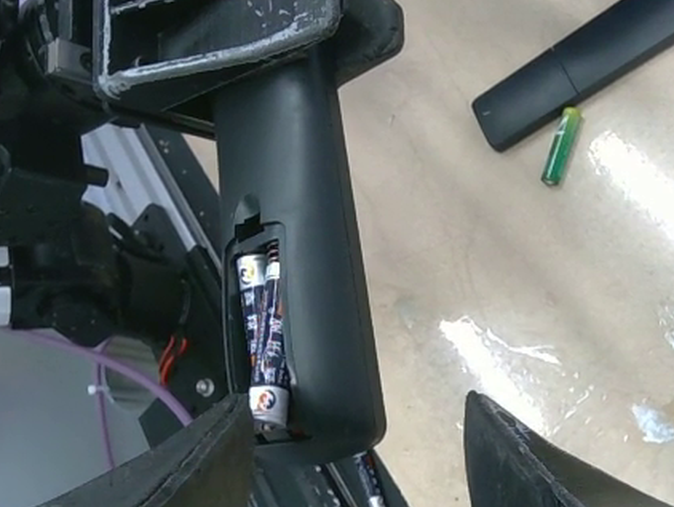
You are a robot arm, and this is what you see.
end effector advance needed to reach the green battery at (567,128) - 9.1in
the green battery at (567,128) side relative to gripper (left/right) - Right
